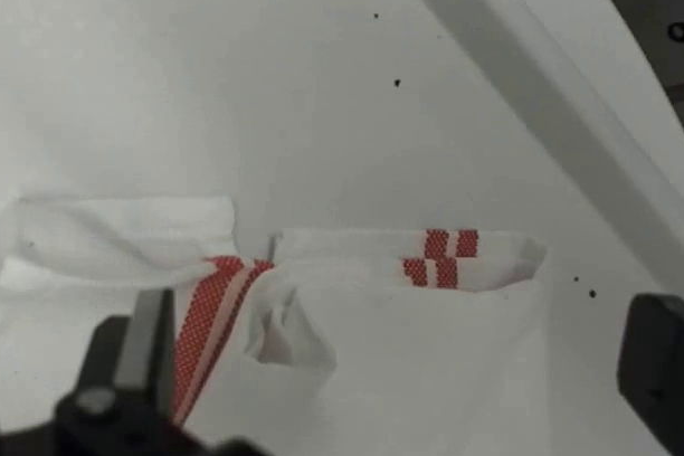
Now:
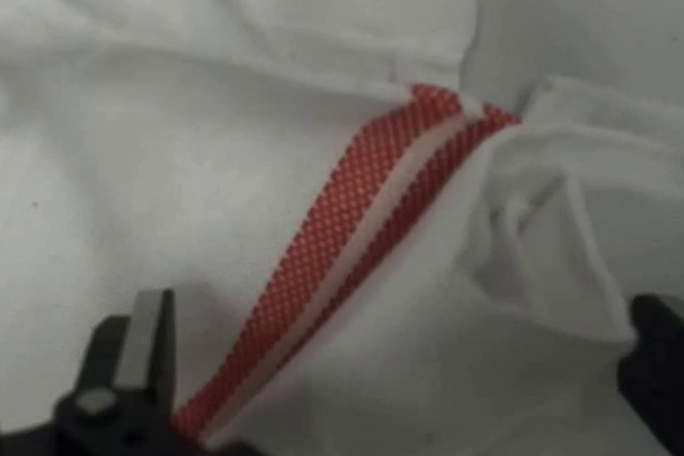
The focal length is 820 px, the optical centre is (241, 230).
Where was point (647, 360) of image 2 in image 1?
on the gripper
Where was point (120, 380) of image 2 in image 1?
on the gripper
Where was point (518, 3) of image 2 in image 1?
[253, 195]
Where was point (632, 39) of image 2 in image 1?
[319, 199]
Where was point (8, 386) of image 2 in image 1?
out of view
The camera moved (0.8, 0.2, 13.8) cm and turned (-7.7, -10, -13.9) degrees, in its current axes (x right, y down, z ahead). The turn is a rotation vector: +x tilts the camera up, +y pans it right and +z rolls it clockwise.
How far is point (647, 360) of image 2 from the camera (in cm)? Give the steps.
Match in image 1: it moves with the camera, so can't triangulate
Estimated depth ~ 15.2 cm
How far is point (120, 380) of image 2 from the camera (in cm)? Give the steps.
Match in image 1: it moves with the camera, so can't triangulate
Estimated depth ~ 12.2 cm
